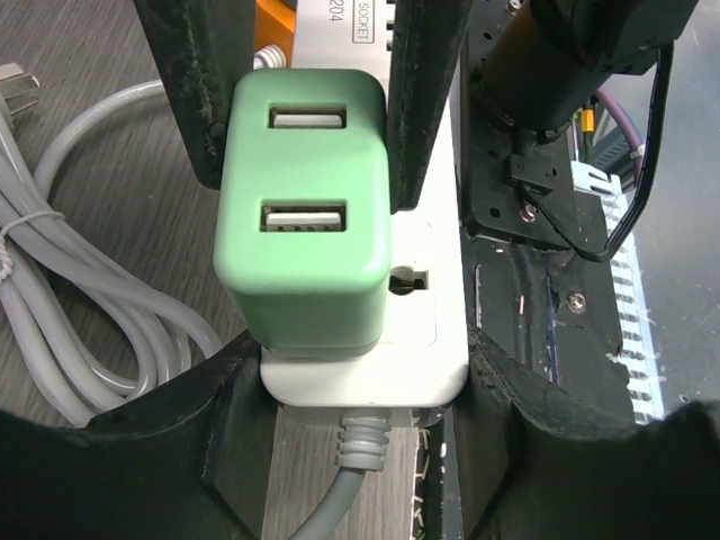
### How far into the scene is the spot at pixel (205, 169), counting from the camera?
About 0.084 m.

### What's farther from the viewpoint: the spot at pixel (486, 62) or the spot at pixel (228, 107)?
The spot at pixel (486, 62).

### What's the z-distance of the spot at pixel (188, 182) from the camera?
About 0.224 m.

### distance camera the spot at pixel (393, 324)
About 0.112 m.

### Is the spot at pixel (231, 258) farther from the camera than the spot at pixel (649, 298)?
Nope.

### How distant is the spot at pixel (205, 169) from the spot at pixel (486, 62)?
About 0.250 m.

